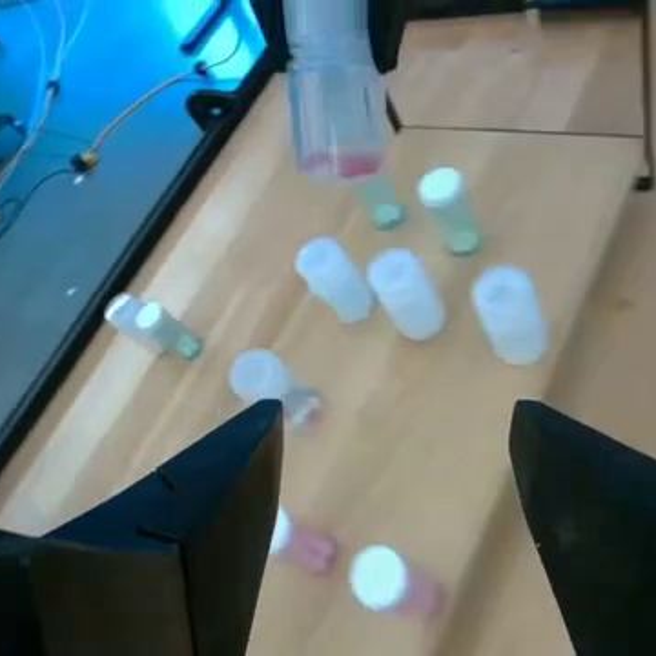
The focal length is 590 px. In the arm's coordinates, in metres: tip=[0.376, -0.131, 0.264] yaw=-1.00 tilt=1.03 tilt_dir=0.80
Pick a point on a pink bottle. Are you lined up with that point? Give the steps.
Pink bottle: pixel (396, 589)
Where the gripper would land if it went straight down: (542, 648)
Error right in the picture ~ -0.050 m
Error up in the picture ~ 0.012 m
Picture right, in the arm's axes = (cos(yaw), sin(yaw)) = (cos(-1.00), sin(-1.00)) = (0.540, -0.841)
Picture up, in the arm's axes = (-sin(yaw), cos(yaw)) = (0.841, 0.540)
Move = error right * picture right + error up * picture up = -0.050 * (0.540, -0.841) + 0.012 * (0.841, 0.540) = (-0.017, 0.049) m
New position = tip + move = (0.376, -0.131) + (-0.017, 0.049) = (0.359, -0.082) m
Length of the move = sqrt((-0.017)**2 + 0.049**2) = 0.052 m
Lined up (within 0.02 m)? 0.052 >= 0.02, so no
